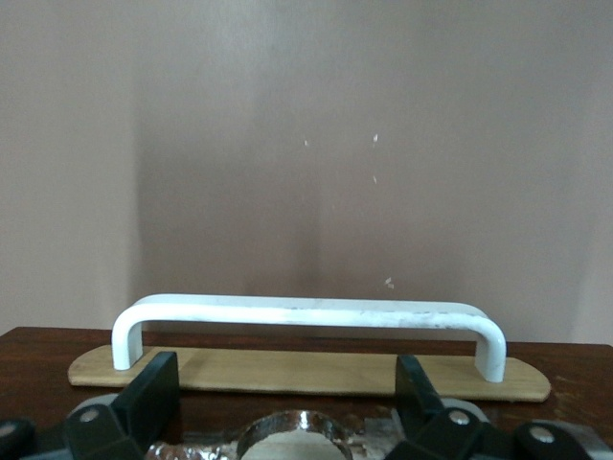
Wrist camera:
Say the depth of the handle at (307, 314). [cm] Depth: 16.5 cm.
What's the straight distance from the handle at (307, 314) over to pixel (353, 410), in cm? They're about 4.4 cm apart.
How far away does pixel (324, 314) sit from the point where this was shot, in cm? Roughly 16.5 cm.
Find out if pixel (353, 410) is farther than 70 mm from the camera yes
